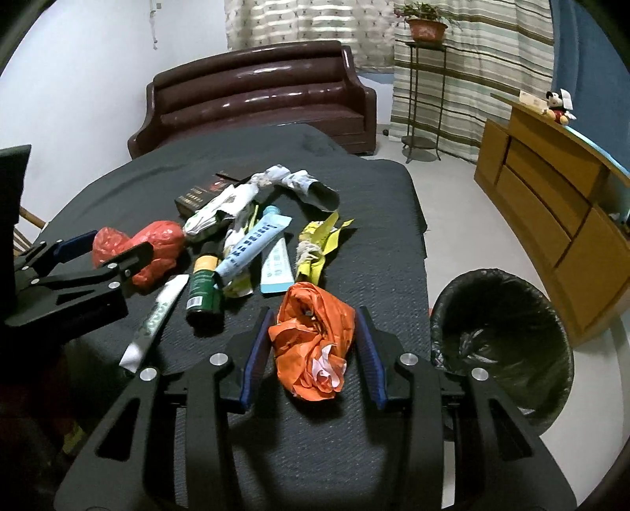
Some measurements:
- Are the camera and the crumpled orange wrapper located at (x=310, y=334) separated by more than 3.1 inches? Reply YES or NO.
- YES
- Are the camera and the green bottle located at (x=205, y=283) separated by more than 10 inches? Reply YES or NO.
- NO
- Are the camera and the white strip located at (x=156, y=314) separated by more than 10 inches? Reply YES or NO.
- NO
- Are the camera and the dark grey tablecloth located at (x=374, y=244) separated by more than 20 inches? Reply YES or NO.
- NO
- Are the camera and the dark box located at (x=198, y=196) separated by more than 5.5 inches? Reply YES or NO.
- YES
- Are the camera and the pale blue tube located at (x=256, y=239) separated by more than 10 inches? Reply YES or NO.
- NO
